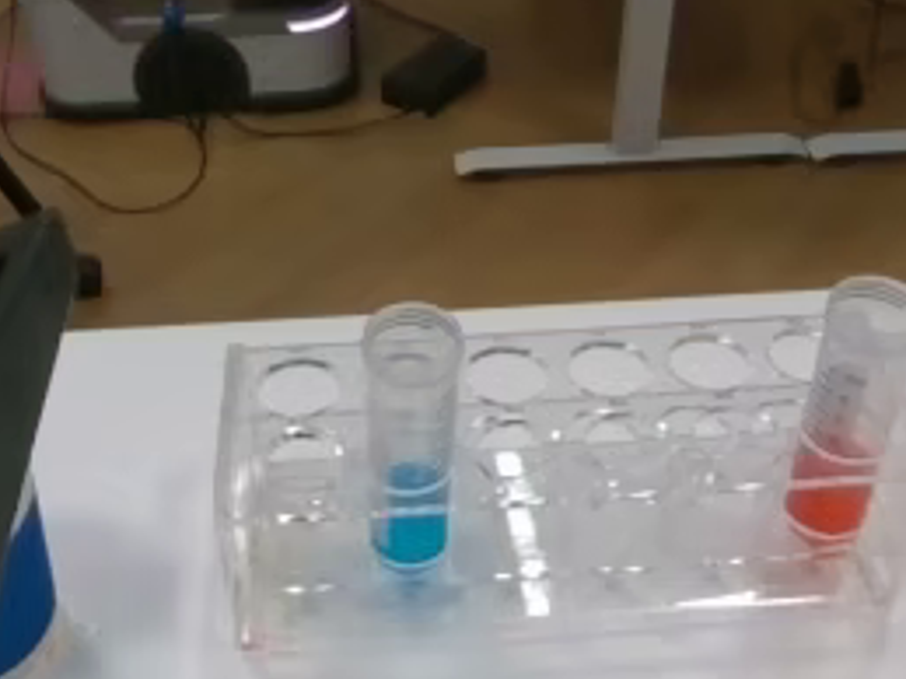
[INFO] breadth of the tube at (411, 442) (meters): 0.03
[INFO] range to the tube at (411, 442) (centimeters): 35
